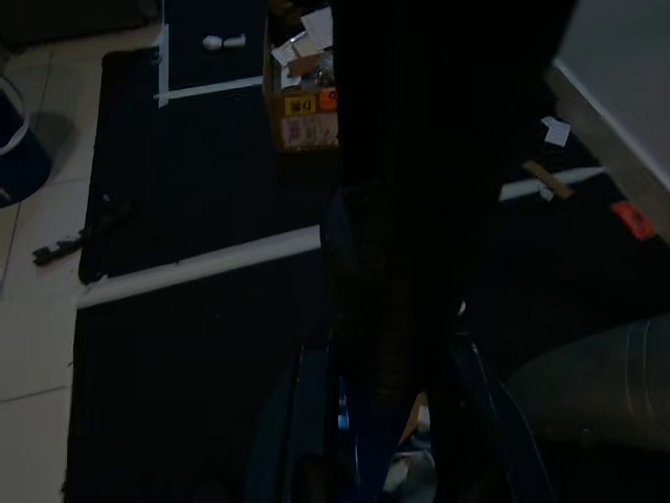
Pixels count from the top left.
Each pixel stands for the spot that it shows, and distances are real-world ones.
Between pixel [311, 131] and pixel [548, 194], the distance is 59.9 centimetres.
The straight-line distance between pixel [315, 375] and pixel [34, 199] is 124.4 centimetres.
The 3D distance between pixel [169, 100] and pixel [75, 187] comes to 37.3 centimetres.
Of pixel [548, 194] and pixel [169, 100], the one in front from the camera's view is pixel [548, 194].
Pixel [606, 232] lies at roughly 96.3 centimetres from the camera.
